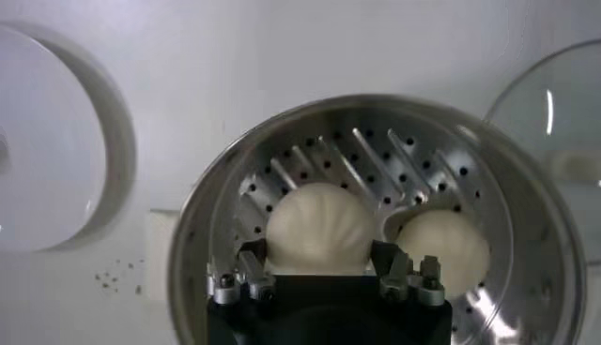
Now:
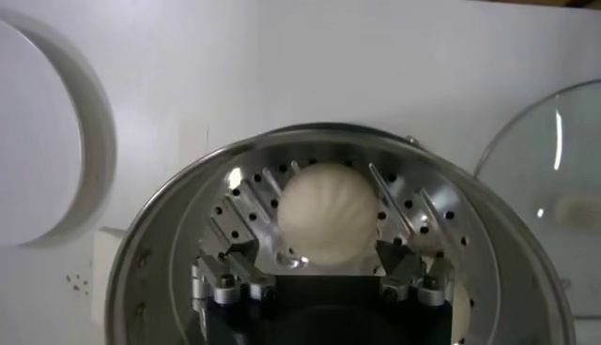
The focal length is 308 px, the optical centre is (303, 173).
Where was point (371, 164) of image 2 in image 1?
[390, 130]
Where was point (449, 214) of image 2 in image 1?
[463, 170]
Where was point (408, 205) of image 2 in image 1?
[425, 165]
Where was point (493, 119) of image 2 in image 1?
[490, 88]
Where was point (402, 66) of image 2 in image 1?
[402, 45]
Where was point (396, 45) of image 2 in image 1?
[396, 26]
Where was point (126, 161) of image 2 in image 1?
[146, 158]
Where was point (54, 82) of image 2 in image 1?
[73, 88]
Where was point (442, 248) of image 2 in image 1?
[459, 203]
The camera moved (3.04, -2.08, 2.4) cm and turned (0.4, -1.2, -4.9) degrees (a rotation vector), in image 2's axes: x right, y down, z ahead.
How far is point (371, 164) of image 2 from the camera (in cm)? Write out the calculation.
Match in image 1: (390, 130)
Lens distortion: small
With the camera's turn undone = (390, 130) rotated by (-0.4, 1.2, 4.9) degrees = (400, 140)
Parallax in x = 400 - 371 = 29 px
Pixels from centre = 400 - 303 = 97 px
Depth = (focal length × move right - pixels from centre × move ahead) / parallax = (308 × 3.04 - 97 × 2.4) / 29 = (936.32 - 232.8) / 29 = 703.52 / 29 = 24.3 cm
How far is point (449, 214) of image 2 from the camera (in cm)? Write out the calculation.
Match in image 1: (463, 170)
Lens distortion: small
With the camera's turn undone = (463, 170) rotated by (-0.4, 1.2, 4.9) degrees = (471, 186)
Parallax in y = 186 - 214 = -28 px
Pixels from centre = 186 - 173 = 13 px
Depth = (focal length × move down - pixels from centre × move ahead) / parallax = (308 × (-2.08) - 13 × 2.4) / (-28) = (-640.64 - 31.2) / (-28) = -671.84 / (-28) = 24.0 cm
